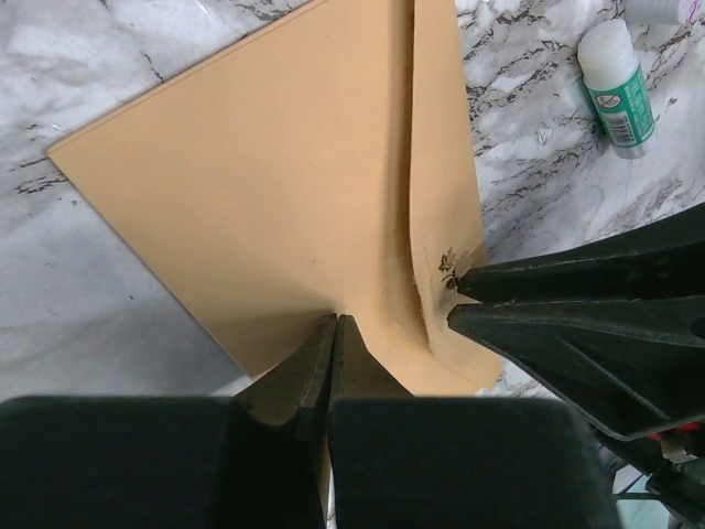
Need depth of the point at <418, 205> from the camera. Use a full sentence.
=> The distance between the lens and the point at <418, 205> is 15.0 centimetres.
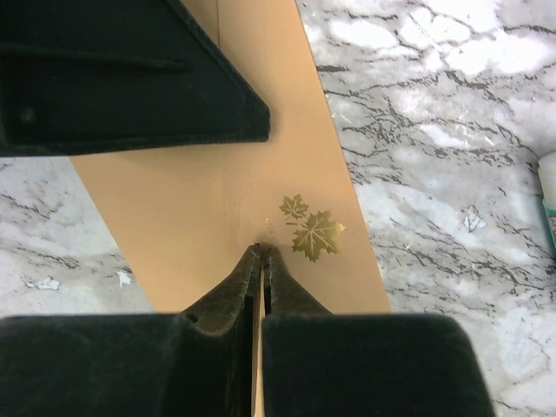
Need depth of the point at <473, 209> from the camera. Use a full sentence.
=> The distance between the lens and the point at <473, 209> is 13.9 centimetres.
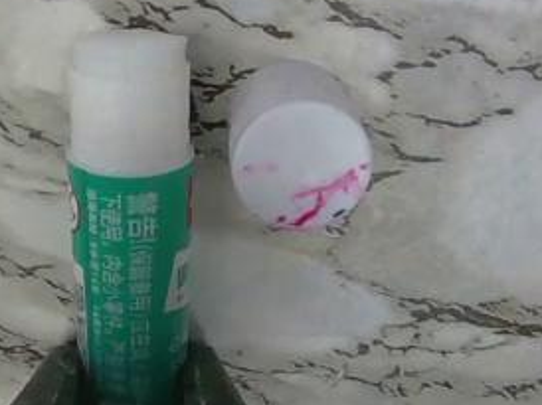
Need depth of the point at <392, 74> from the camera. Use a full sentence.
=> The distance between the lens and the point at <392, 74> is 12.8 centimetres.
